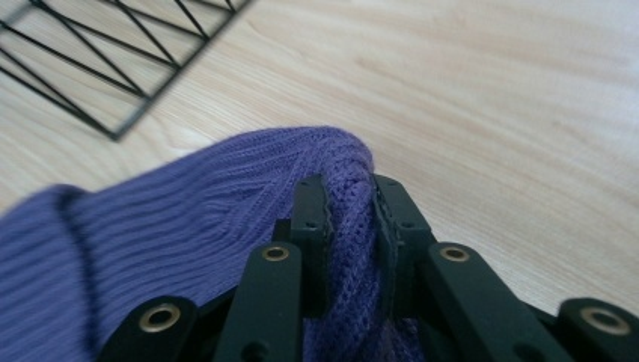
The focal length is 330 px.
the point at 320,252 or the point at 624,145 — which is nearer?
the point at 320,252

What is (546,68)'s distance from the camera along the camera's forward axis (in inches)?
7.49

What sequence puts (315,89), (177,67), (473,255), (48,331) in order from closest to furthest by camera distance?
(473,255)
(48,331)
(315,89)
(177,67)

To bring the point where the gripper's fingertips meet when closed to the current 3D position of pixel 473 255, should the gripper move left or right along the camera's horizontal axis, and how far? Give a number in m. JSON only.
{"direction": "right", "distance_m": 0.024}

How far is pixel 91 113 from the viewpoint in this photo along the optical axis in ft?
0.723

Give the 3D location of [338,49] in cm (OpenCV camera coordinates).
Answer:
(1.3, -8.9, 21.8)

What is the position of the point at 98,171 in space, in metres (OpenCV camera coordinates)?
(-0.134, -0.007, 0.198)

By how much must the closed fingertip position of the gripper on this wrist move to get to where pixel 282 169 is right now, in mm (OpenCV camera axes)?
(-26, -14, 46)

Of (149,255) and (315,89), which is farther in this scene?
(315,89)

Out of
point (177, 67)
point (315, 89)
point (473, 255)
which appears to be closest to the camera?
point (473, 255)

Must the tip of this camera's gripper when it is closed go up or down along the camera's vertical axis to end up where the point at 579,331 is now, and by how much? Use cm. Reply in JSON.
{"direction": "down", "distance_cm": 1.6}

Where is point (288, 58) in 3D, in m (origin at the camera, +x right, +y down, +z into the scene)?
(-0.020, -0.083, 0.220)

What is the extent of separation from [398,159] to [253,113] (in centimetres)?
9.2

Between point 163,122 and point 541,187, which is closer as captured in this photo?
point 541,187

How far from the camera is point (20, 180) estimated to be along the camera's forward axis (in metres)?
0.203

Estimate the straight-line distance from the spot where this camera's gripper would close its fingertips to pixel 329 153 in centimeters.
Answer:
3.0

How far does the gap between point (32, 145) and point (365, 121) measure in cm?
21.8

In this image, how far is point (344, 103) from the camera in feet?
0.647

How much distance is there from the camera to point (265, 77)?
8.44 inches

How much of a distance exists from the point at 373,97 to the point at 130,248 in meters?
0.158

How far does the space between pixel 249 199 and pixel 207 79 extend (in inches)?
4.13

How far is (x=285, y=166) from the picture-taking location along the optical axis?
0.157 metres

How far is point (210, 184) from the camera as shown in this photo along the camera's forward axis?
0.171m

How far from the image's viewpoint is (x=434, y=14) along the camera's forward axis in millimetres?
221

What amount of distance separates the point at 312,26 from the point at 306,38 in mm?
12

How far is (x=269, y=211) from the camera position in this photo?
15.6cm

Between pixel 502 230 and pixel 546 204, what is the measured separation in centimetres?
2.6
